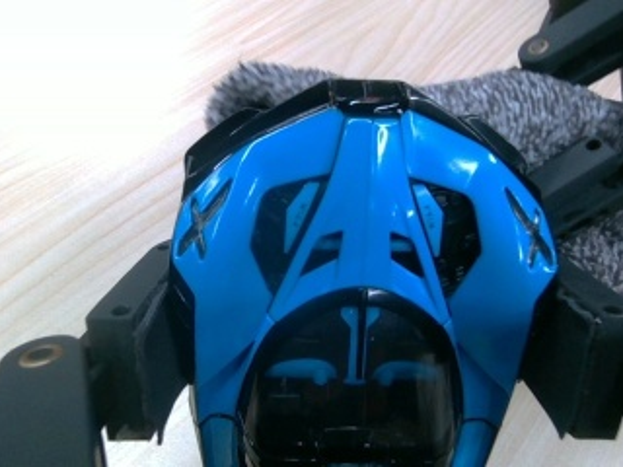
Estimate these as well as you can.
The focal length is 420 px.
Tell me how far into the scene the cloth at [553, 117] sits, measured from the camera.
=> 9.6 cm
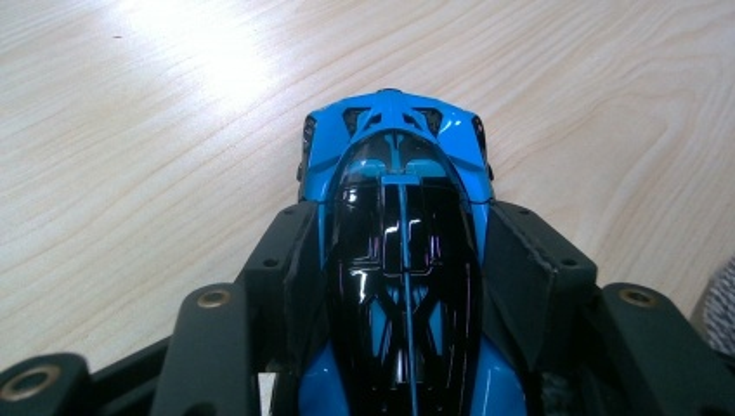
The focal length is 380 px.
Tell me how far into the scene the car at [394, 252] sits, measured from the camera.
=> 8.5 cm
